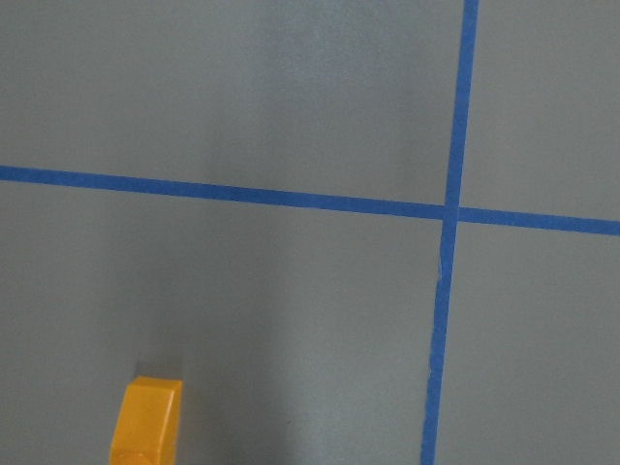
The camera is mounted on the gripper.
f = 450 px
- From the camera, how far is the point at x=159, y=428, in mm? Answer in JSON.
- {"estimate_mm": 275}
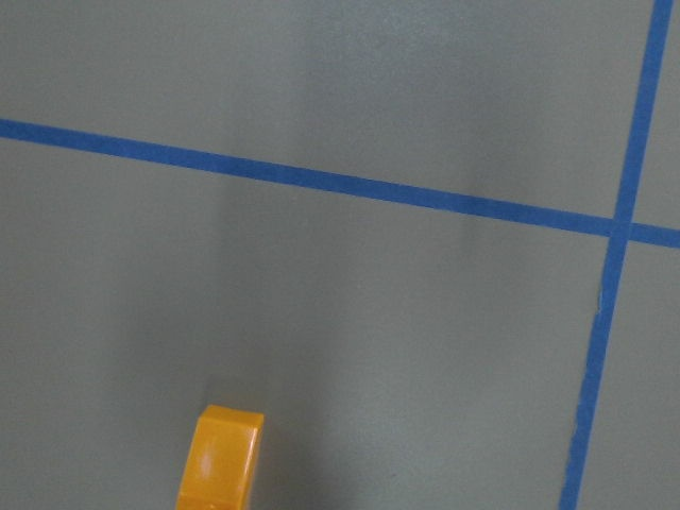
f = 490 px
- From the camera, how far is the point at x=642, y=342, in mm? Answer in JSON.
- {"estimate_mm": 265}
